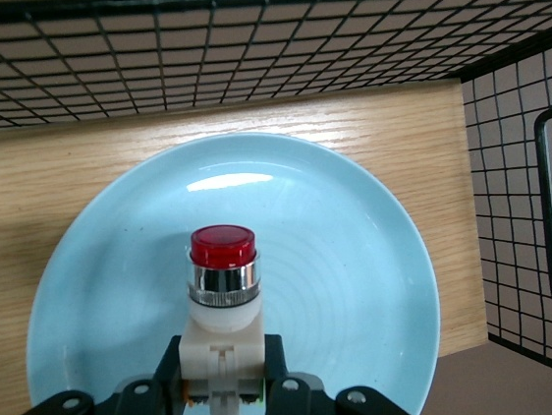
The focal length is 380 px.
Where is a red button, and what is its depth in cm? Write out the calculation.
Position in the image: (224, 246)
Endpoints: (192, 247), (254, 247)
Size in pixels = 254 − 192 = 62 px
Actual size ≈ 2.2 cm
Depth = focal length × actual size / size in pixels = 380 × 2.2 / 62 = 13.5 cm
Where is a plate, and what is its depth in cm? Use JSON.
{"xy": [351, 300], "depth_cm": 20.1}
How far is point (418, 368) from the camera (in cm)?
19.8
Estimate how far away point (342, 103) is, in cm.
19.6
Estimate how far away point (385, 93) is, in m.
0.201
